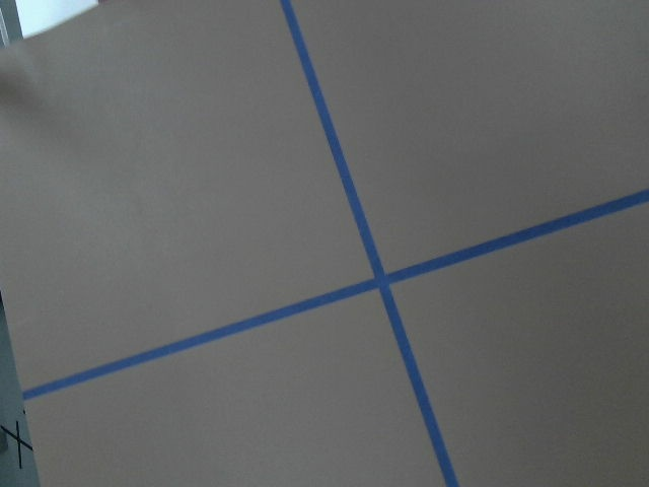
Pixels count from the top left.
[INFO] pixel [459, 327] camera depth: 392 millimeters
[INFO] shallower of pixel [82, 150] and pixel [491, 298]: pixel [491, 298]
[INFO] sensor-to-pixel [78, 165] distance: 476 millimeters
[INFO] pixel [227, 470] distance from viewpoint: 422 millimeters
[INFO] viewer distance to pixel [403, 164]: 411 millimeters
